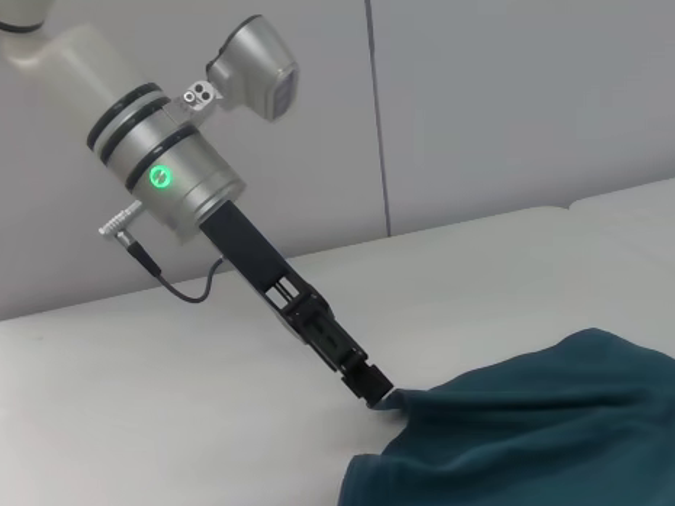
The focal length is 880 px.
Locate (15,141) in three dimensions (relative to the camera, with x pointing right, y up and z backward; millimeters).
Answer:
(-277, 96, -761)

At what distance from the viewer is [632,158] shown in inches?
35.36

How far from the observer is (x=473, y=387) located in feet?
1.925

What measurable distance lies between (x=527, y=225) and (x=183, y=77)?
349mm

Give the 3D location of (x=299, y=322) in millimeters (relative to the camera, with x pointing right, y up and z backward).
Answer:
(-21, -39, -483)

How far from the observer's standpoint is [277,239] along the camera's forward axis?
0.845 metres

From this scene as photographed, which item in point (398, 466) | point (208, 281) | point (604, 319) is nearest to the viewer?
point (398, 466)

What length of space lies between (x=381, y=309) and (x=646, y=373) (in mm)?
223

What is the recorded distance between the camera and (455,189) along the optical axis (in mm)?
866

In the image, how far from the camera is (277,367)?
0.658 m

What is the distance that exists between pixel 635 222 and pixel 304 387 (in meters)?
0.375

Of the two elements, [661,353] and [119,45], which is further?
[119,45]

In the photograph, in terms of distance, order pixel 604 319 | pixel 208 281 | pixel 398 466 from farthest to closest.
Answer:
1. pixel 208 281
2. pixel 604 319
3. pixel 398 466

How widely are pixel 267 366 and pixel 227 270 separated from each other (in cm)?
19.9

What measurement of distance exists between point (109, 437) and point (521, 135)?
0.488 m

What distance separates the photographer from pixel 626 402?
0.549 m

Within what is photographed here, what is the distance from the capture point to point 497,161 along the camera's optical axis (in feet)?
2.837

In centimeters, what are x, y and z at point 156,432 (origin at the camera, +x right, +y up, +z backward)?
(-12.4, -12.3, -59.9)

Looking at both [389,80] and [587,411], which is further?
[389,80]

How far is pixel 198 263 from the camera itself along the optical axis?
84.0 cm

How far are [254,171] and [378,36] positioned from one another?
16.5cm

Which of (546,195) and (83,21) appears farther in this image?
(546,195)

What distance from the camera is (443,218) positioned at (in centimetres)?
87.5
